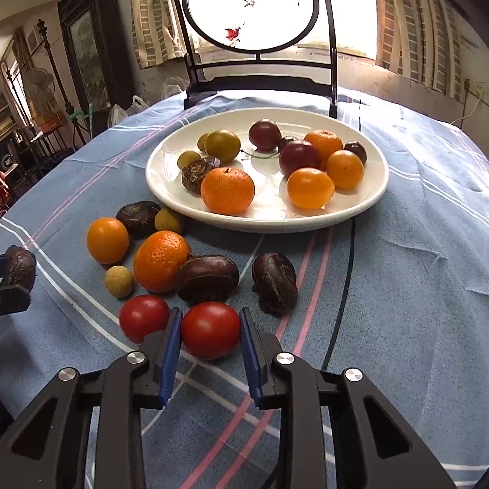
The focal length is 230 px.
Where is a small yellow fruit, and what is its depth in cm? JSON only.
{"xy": [169, 219], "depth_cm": 18.5}
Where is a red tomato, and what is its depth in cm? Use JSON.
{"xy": [210, 325], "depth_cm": 10.9}
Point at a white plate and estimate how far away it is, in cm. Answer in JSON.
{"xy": [271, 213], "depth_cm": 18.6}
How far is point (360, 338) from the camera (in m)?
0.112
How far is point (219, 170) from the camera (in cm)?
17.7
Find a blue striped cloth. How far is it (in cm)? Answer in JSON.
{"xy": [409, 236], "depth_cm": 14.4}
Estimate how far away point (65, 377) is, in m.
0.062
